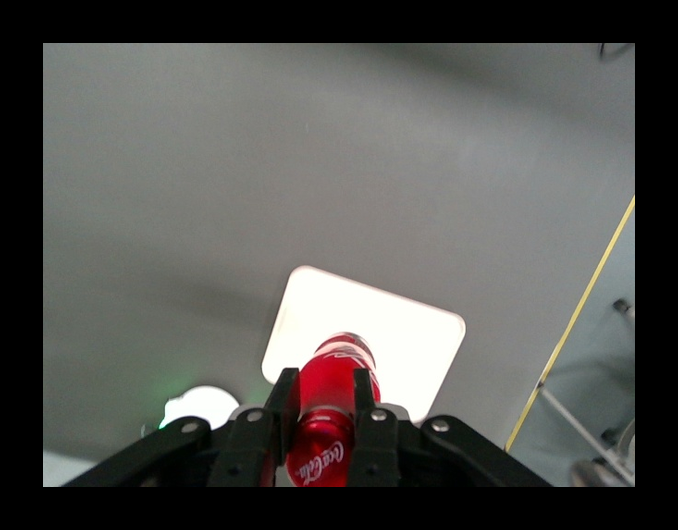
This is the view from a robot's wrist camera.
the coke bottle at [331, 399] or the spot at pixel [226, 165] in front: The coke bottle at [331, 399]
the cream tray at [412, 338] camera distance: 0.736 m
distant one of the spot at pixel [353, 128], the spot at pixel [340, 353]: The spot at pixel [353, 128]
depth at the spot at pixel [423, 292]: 0.714 m
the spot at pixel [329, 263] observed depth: 0.695 m
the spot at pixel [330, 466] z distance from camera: 0.130 m
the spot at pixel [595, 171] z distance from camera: 0.662 m
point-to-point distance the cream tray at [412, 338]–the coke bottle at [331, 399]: 0.606 m
